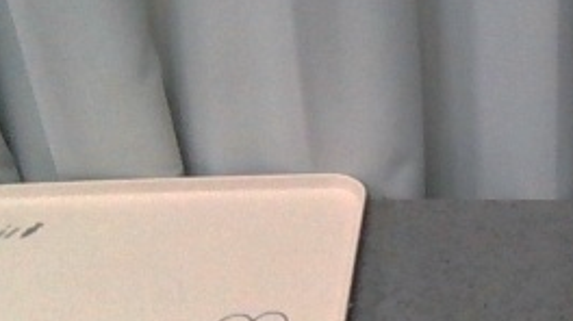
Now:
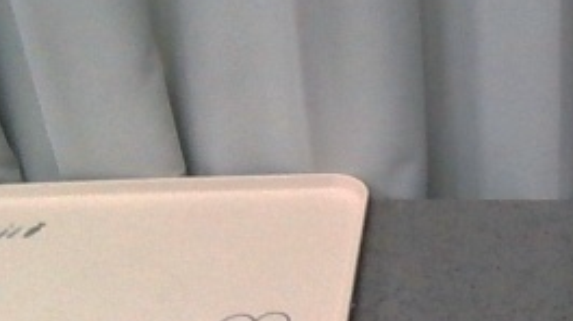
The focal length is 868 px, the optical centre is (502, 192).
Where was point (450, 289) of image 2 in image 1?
[447, 289]
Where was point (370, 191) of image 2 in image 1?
[367, 191]
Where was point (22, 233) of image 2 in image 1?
[20, 233]
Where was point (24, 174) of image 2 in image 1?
[22, 175]
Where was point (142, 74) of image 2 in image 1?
[139, 74]
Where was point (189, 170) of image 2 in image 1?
[187, 170]
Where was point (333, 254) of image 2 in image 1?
[330, 254]
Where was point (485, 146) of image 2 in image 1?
[482, 146]
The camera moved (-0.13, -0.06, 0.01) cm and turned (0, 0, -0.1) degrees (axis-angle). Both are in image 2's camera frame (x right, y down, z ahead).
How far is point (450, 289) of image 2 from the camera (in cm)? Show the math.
In image 1: (447, 289)
Lens distortion: small
Without the rotation = (447, 289) rotated by (0, 0, 0.1) degrees = (447, 289)
Shift in x = 447 - 450 = -3 px, too small to triangulate
Estimated depth: about 59.5 cm
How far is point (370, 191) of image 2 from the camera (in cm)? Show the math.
In image 1: (367, 191)
Lens distortion: small
Without the rotation = (367, 191) rotated by (0, 0, 0.1) degrees = (367, 191)
Shift in x = 367 - 370 = -3 px, too small to triangulate
Estimated depth: about 70.1 cm
